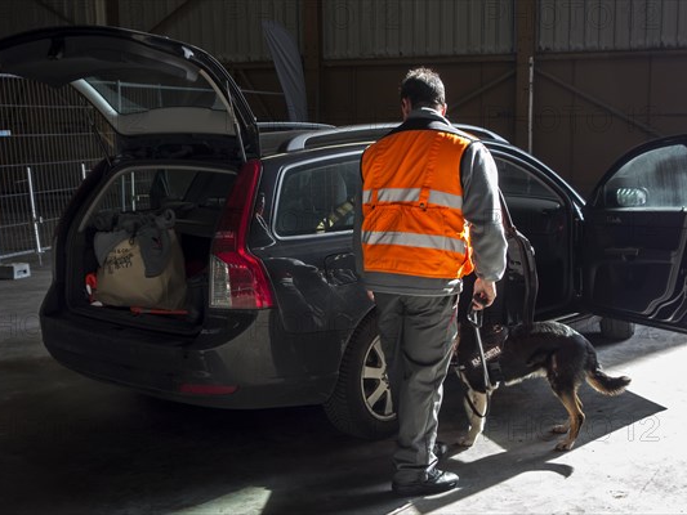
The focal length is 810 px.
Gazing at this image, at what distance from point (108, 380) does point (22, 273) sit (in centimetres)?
540

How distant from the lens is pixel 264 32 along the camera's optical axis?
44.7 ft

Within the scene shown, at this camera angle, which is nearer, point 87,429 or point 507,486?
point 507,486

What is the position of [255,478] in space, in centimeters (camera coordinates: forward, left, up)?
(374, 40, -101)

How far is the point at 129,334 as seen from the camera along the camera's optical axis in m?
3.94

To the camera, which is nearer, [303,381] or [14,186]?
[303,381]

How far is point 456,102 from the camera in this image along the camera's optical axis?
14.3m

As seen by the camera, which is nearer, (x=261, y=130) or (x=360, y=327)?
(x=360, y=327)

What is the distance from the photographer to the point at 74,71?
4151 millimetres

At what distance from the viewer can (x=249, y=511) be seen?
340 centimetres

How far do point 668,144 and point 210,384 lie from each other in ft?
9.35

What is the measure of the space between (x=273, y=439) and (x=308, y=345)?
2.40 feet

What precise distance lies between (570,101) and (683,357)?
8946 mm

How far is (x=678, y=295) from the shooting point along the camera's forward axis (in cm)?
454

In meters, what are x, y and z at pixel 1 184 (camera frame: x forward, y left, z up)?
(15.22, 6.35, 1.35)

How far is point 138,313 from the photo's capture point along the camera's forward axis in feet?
13.5

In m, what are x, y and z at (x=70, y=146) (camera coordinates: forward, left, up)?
(12.36, 4.13, 1.68)

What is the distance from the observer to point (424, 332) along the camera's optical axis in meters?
3.39

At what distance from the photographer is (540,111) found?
1385 centimetres

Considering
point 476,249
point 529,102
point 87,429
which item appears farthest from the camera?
point 529,102

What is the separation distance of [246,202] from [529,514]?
180 centimetres

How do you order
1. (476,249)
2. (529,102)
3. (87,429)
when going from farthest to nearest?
1. (529,102)
2. (87,429)
3. (476,249)

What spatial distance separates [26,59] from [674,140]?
11.2 feet
